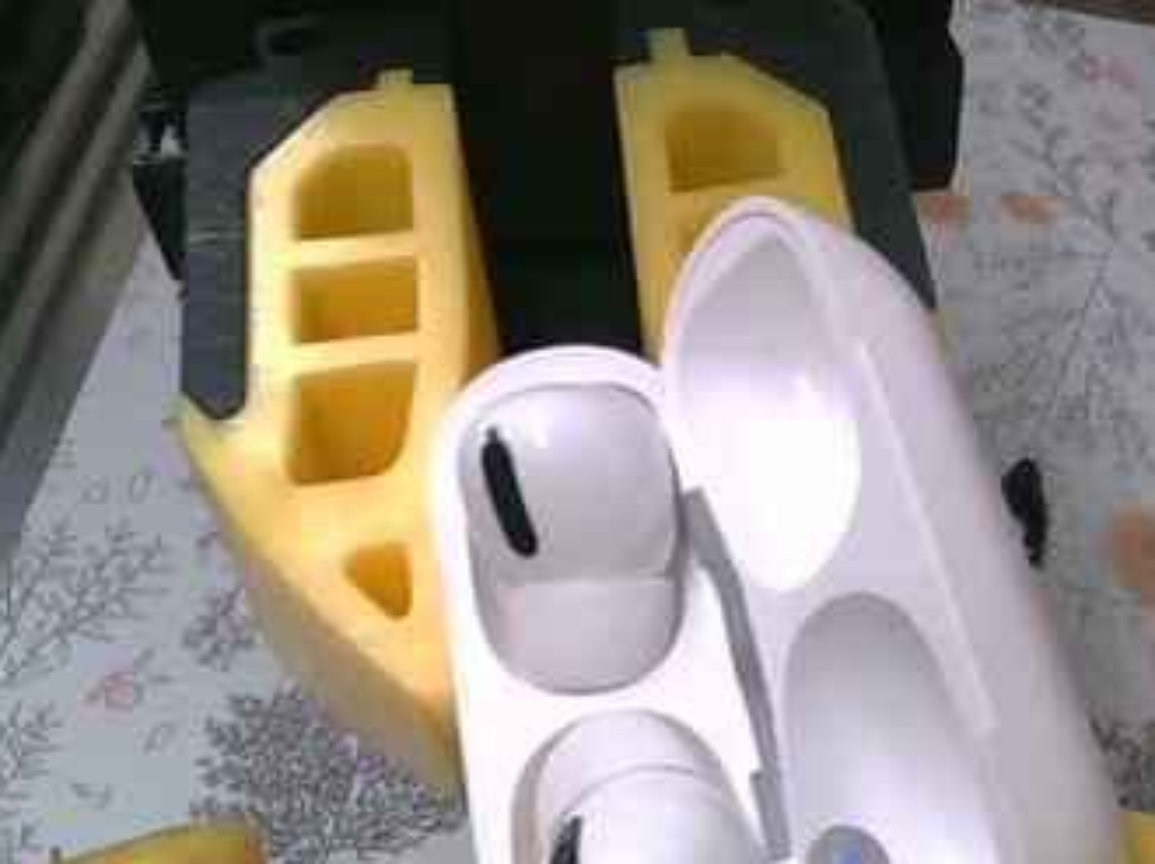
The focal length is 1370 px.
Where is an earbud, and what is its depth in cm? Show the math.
Location: (561, 466)
Edge pixels: (558, 390), (591, 689)
Size in pixels = sqrt((591 - 558)**2 + (689 - 390)**2) = 301 px
True size ~ 2.1 cm
Depth = focal length * true size / size in pixels = 1370 * 2.1 / 301 = 9.6 cm
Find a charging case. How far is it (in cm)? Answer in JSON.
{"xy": [866, 680], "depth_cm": 8.5}
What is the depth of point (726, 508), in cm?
9.6
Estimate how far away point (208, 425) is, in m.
0.117
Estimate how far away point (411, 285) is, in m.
0.125
